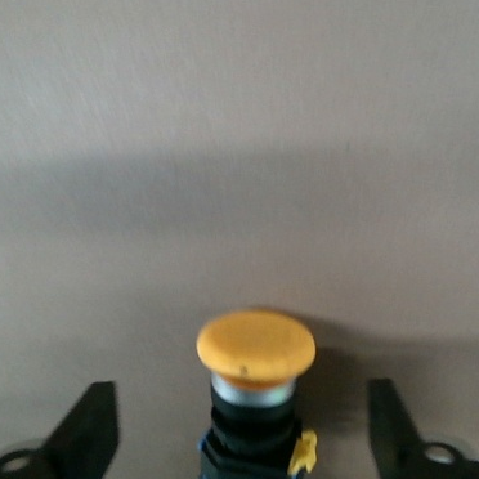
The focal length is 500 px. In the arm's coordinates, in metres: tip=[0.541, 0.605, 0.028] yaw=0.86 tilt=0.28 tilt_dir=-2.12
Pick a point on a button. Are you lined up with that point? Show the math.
Button: at (254, 399)
Spot straight below the gripper: (243, 394)
Gap right in the image ≈ 0.008 m
Gap up in the image ≈ 0.007 m
Image right, in the arm's axes = (cos(yaw), sin(yaw)) = (cos(0.86), sin(0.86)) = (0.652, 0.758)
Image up, in the arm's axes = (-sin(yaw), cos(yaw)) = (-0.758, 0.652)
Move = gap right × image right + gap up × image up = 0.008 × (0.652, 0.758) + 0.007 × (-0.758, 0.652) = (0.000, 0.011) m
Goal = tip + move = (0.541, 0.605) + (0.000, 0.011) = (0.541, 0.616) m
Length of the move = √(0.000² + 0.011²) = 0.011 m
Lined up (within 0.02 m)? 0.011 < 0.02, so yes
